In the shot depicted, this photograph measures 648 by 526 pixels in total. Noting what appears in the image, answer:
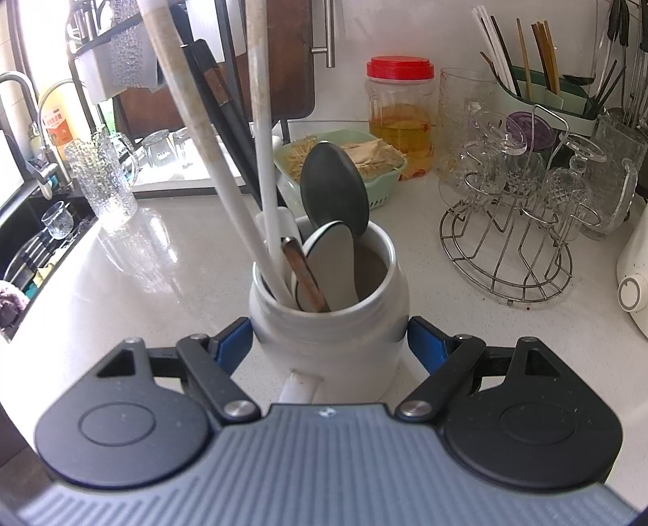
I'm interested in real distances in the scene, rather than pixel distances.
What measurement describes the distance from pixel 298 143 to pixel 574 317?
1.260 ft

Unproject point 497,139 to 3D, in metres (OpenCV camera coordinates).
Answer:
(0.160, -0.103, 0.237)

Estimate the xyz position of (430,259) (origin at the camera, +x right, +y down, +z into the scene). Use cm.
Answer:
(10.3, 1.1, 29.2)

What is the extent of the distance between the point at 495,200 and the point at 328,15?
13.22 inches

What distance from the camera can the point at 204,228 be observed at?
362mm

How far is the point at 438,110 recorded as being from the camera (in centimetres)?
36.0

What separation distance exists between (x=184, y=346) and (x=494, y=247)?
0.312 metres

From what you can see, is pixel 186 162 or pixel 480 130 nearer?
pixel 480 130

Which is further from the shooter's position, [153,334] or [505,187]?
[505,187]

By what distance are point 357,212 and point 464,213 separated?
272 mm

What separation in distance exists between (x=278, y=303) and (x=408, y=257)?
8.54 inches

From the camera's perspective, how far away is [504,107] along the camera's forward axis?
0.295 meters

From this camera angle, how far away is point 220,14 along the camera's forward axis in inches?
9.24

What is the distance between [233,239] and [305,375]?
0.839ft

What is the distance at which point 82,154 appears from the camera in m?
0.310

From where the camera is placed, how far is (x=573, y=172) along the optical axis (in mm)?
228

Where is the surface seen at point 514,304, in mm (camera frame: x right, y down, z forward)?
(177, 53, 242)

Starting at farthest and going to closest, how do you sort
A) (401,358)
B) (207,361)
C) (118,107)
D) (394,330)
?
(118,107) > (401,358) > (394,330) > (207,361)

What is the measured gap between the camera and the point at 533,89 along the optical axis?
296mm

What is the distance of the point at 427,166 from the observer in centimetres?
40.6

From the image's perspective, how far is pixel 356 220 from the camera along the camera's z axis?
4.62 inches

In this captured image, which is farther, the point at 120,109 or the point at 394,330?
the point at 120,109

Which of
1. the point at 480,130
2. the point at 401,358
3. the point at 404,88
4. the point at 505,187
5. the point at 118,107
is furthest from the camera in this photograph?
the point at 118,107
